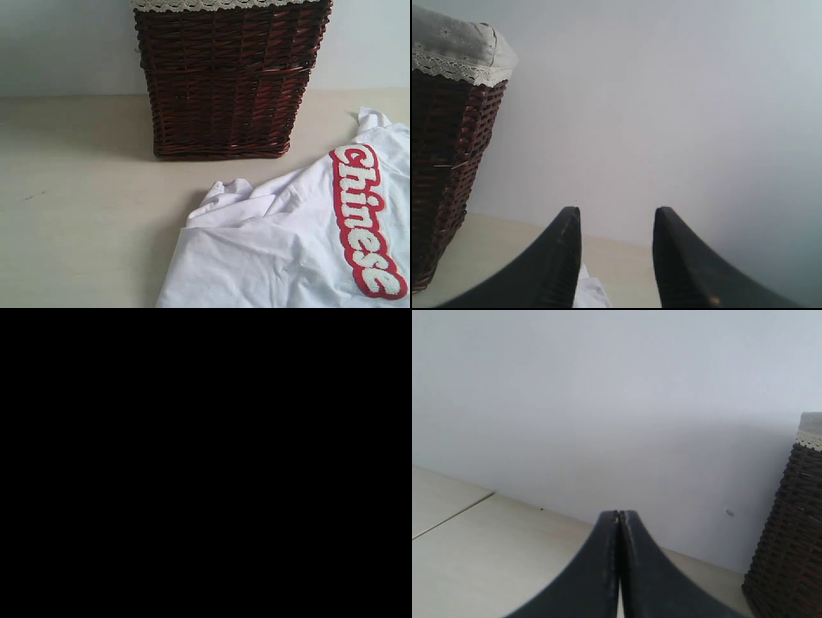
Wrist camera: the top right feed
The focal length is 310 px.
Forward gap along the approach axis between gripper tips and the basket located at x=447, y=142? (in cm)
27.1 centimetres.

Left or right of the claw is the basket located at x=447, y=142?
Left, I think.

